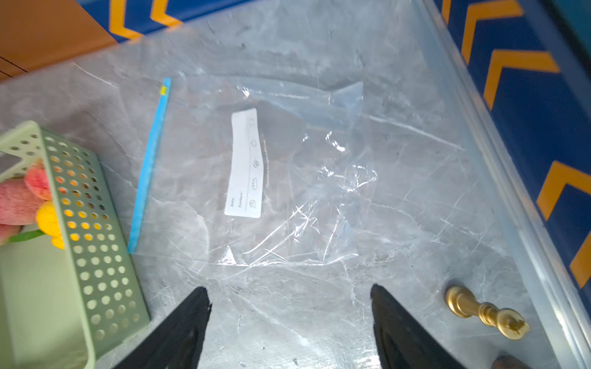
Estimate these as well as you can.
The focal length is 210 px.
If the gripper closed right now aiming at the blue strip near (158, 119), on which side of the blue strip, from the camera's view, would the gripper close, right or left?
Right.
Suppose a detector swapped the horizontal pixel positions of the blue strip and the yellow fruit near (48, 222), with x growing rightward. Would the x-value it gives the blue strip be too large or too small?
Too small.
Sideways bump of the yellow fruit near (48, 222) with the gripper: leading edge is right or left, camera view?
Left.
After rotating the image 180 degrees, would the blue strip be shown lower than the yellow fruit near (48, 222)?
Yes.
